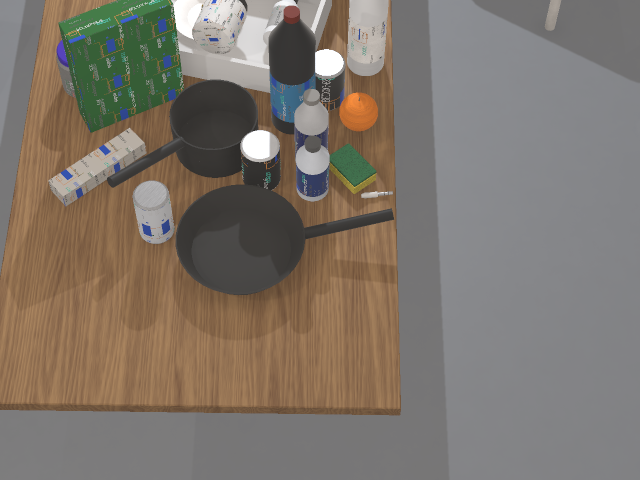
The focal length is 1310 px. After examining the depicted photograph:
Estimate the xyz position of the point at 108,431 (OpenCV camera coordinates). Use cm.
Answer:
(-48.5, 43.9, 300.3)

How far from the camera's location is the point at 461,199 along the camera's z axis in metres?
3.352

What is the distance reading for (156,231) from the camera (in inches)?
95.25

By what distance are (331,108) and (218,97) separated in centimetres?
22.7

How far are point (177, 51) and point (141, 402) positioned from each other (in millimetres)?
694

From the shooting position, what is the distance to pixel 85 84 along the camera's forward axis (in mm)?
2475

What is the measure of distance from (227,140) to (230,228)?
20.7 cm

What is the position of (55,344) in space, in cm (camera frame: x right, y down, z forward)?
(-47.4, 18.7, 234.6)

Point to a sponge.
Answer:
(351, 168)

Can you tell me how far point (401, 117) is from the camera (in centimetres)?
349.0

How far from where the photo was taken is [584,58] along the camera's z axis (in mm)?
3604

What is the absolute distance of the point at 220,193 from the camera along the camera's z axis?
2.478 meters

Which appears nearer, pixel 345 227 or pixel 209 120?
pixel 345 227

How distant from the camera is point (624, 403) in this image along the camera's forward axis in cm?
305.1

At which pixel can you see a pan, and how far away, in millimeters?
(249, 238), 2464 millimeters

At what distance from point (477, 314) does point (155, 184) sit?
1.080m

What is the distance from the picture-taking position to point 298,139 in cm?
248.0

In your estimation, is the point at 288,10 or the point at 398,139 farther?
the point at 398,139
